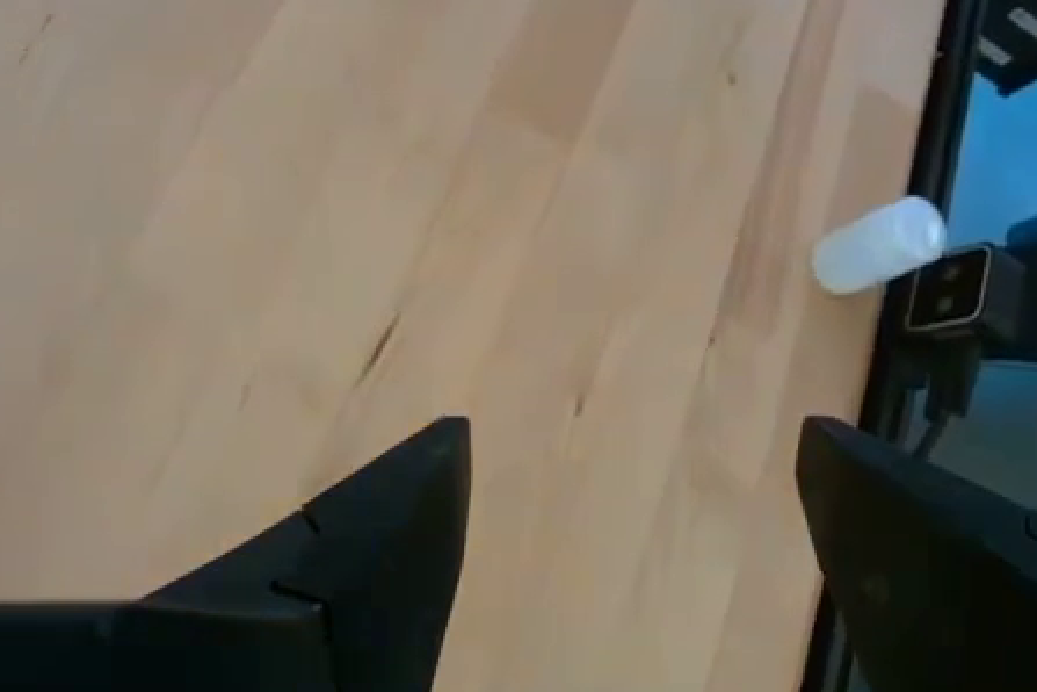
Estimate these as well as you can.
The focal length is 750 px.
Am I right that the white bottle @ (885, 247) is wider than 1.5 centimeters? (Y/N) Y
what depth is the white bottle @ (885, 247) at 34.6 centimeters
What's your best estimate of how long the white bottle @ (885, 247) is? 6.5 centimeters
